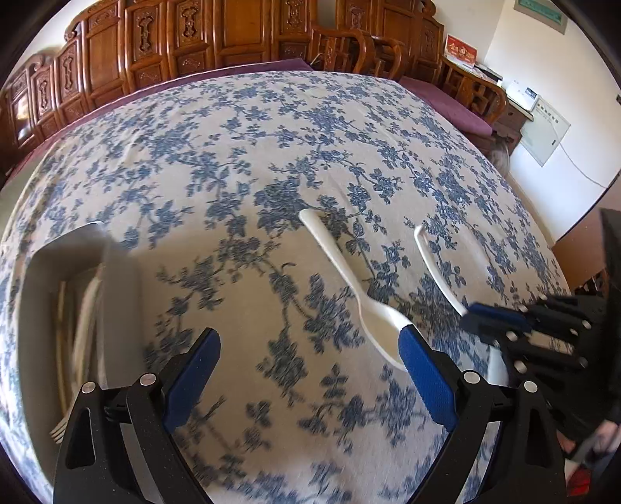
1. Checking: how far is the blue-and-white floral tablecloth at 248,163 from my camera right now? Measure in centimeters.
24.1 cm
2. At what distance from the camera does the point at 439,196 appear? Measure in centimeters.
25.1 cm
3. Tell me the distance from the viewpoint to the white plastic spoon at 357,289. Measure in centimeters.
17.9 cm
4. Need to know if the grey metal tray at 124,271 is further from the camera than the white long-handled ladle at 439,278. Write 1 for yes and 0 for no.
0
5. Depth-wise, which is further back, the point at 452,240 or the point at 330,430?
the point at 452,240
